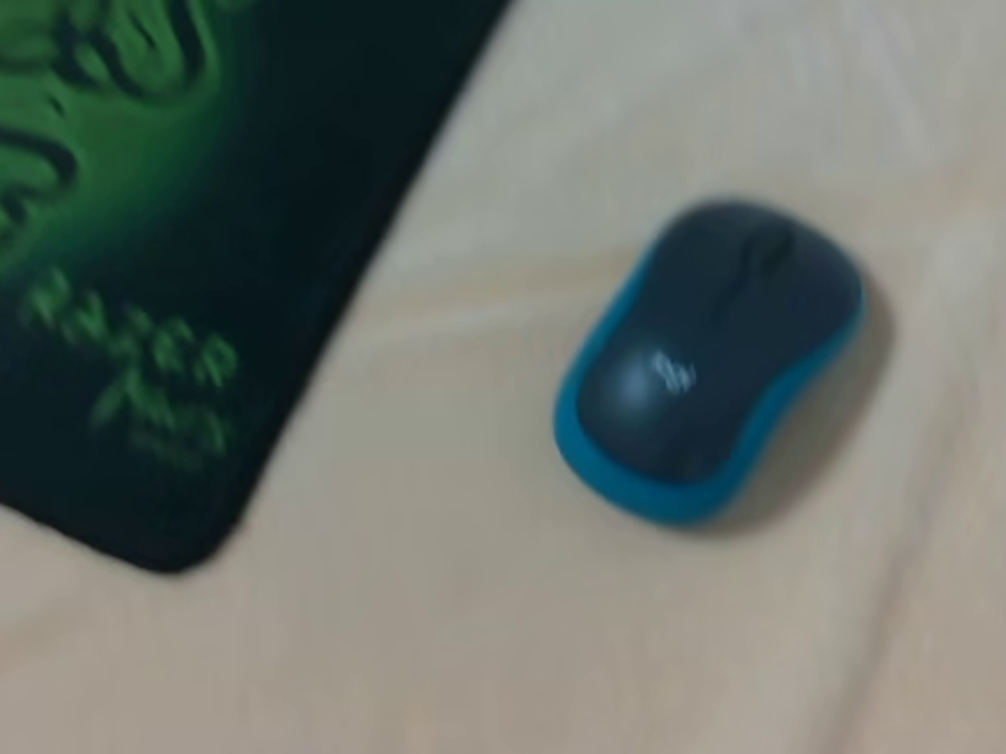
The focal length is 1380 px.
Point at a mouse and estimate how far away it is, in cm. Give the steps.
Location: (740, 304)
Edges: (600, 494), (802, 224)
Apparent span = sqrt((802 - 600)^2 + (494 - 224)^2) = 337 px
Actual span: about 9.2 cm
Distance from the camera = focal length * actual span / apparent span = 1380 * 9.2 / 337 = 37.7 cm
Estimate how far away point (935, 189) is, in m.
0.403
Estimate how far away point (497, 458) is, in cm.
38.8
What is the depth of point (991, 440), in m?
0.368
